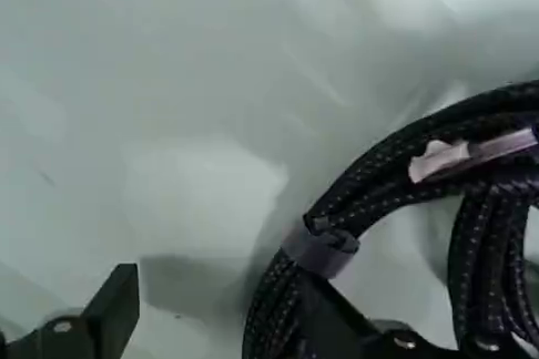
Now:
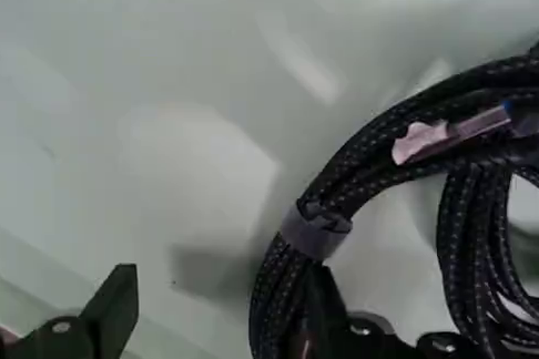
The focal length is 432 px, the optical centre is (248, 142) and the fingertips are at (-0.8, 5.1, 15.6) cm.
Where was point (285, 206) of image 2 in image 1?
[289, 223]
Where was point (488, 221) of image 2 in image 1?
[505, 250]
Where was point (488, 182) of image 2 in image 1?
[506, 208]
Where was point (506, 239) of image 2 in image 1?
[521, 271]
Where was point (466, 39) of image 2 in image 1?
[480, 64]
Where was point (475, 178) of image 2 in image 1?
[492, 204]
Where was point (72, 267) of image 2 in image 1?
[57, 293]
